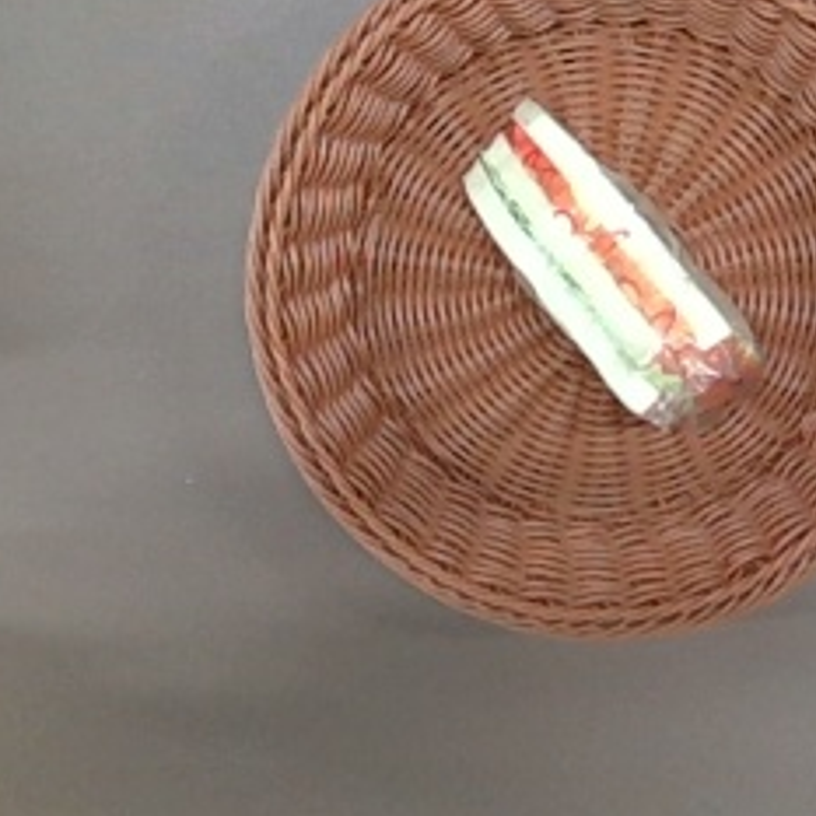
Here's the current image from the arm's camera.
- Would it be a mistake to say the sandwich is bigger than the basket @ (x=376, y=404)?
= yes
- If only the left half of the picture were kept, would the sandwich be cropped out?
= yes
- A snug case is made for the sandwich and another for the basket @ (x=376, y=404). Which case should the gripper reach for to store the basket @ (x=376, y=404), the bigger box or the smaller box?
= the bigger box
